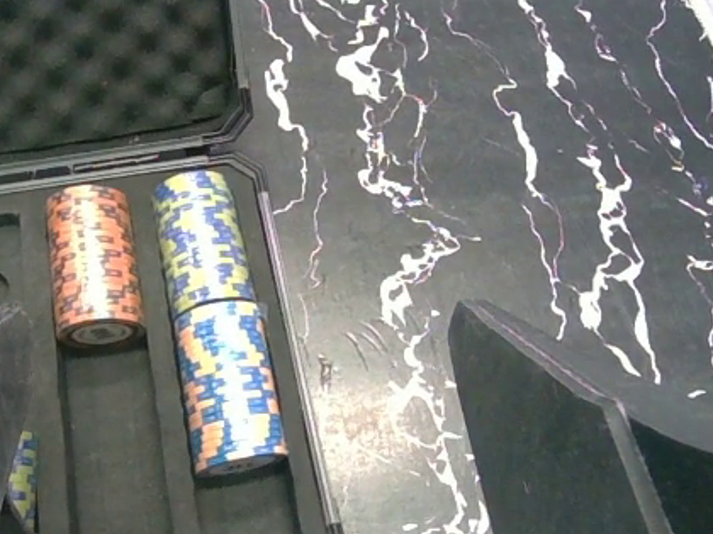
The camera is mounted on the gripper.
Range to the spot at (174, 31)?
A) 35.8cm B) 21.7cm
A) 35.8cm
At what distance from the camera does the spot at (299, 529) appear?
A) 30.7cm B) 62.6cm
A) 30.7cm
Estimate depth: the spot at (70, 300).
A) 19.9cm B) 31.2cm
B) 31.2cm
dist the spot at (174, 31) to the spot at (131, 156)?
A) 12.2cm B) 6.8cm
B) 6.8cm
